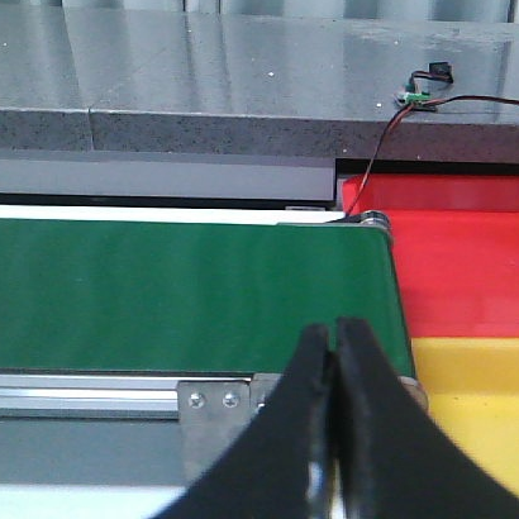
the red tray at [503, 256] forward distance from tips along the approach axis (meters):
0.383
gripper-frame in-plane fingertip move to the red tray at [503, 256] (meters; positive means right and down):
(+0.142, +0.160)
